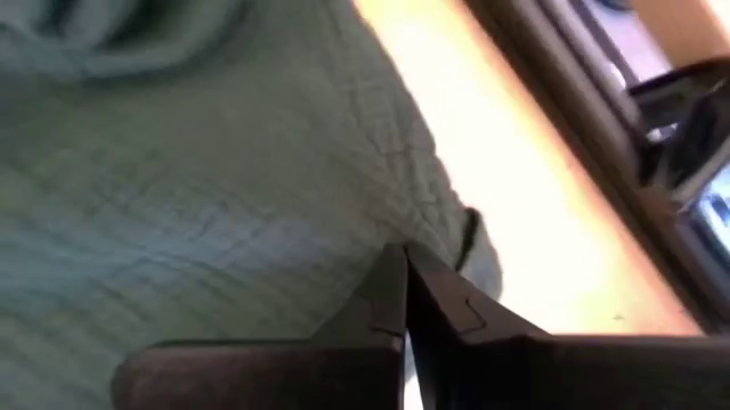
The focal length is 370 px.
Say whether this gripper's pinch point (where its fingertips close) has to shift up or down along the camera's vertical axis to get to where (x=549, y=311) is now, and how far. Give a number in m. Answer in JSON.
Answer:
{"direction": "down", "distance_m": 0.026}

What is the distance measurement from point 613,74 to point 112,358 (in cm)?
21.0

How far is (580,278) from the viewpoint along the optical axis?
0.527ft

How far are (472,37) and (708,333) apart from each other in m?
0.18

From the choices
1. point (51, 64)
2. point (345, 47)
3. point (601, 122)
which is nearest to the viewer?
point (51, 64)

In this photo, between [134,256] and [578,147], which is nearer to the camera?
[134,256]

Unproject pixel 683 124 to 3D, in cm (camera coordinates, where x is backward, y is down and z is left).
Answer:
(-16.3, -3.7, -14.2)

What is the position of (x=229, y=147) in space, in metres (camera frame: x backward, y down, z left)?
(-0.110, -0.018, 0.041)

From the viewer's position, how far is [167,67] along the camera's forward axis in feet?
0.35

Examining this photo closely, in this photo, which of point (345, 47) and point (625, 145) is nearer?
point (345, 47)

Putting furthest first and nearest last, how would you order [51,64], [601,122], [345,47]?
[601,122] → [345,47] → [51,64]

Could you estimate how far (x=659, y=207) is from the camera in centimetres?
16.2

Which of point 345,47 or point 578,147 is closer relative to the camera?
point 345,47

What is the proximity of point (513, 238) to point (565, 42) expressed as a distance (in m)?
0.08

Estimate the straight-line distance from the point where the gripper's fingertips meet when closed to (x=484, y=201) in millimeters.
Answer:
57

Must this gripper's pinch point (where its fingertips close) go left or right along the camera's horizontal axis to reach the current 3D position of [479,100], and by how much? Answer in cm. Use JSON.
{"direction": "right", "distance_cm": 3.6}

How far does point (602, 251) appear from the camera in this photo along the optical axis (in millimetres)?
166

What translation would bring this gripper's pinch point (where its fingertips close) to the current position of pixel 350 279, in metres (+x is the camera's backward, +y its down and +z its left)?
(-0.008, 0.005, 0.015)

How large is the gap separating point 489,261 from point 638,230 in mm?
87

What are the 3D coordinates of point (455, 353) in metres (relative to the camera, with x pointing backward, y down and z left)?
(-0.061, 0.024, -0.015)

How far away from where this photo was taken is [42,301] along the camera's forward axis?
97 millimetres

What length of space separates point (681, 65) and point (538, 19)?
106mm

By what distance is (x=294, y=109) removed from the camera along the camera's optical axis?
0.12 m

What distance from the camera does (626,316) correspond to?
0.17 meters

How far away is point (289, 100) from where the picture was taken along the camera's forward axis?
0.384 ft

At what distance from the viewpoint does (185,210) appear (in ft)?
0.34

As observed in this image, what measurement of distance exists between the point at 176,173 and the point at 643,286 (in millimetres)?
203
